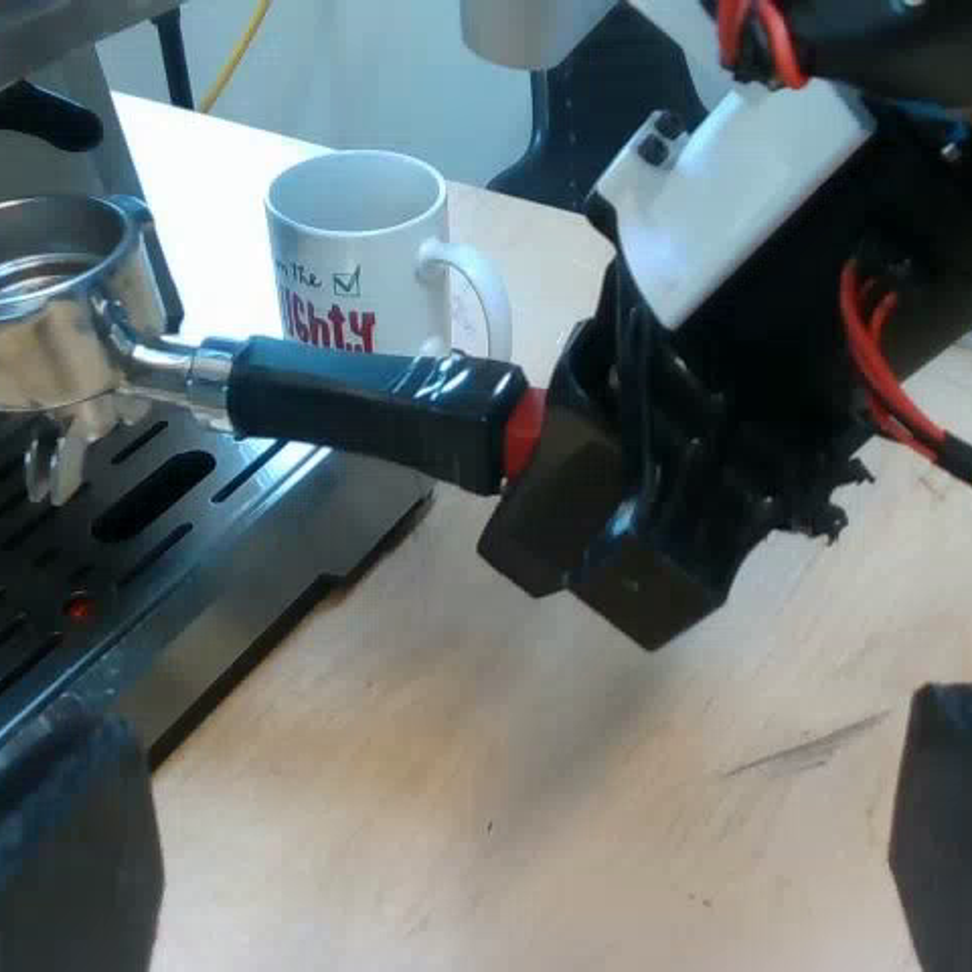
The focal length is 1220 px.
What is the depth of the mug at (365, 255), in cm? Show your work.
Actual size ~ 9.6 cm
Endpoints: (272, 255), (484, 255)
Apparent size = 484 - 272 = 212 px
Depth = focal length * actual size / apparent size = 1220 * 9.6 / 212 = 55.2 cm
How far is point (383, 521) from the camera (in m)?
0.49
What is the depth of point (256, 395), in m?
0.32
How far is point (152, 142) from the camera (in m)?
0.80
